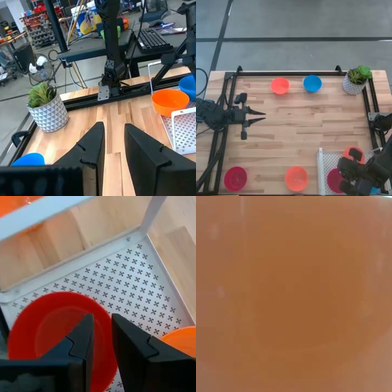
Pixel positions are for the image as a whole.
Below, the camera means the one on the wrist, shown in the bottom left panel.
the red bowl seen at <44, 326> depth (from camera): 20.2 cm.
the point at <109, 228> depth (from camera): 25.4 cm.
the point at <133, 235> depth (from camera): 24.9 cm.
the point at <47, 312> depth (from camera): 19.9 cm.
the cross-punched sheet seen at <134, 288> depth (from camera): 24.1 cm.
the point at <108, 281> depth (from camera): 24.3 cm.
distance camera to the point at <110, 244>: 24.8 cm.
